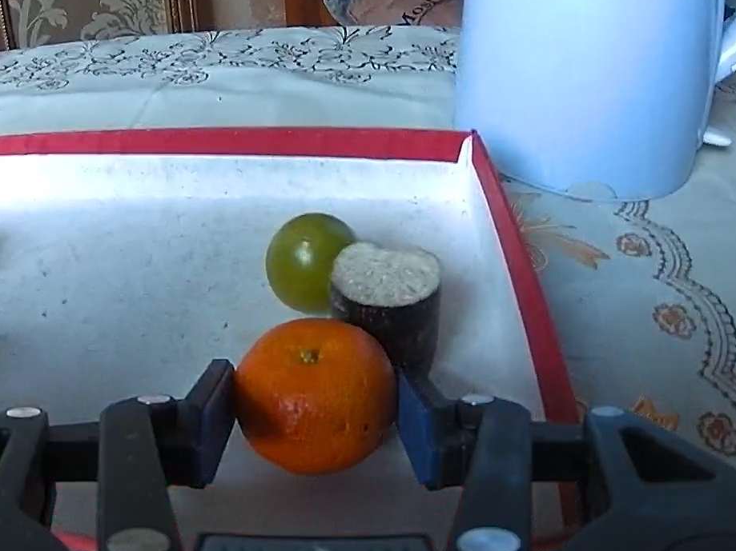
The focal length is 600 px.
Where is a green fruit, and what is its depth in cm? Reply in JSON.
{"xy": [302, 253], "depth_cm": 18.9}
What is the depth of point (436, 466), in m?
0.10
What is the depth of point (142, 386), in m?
0.18
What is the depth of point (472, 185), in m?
0.25
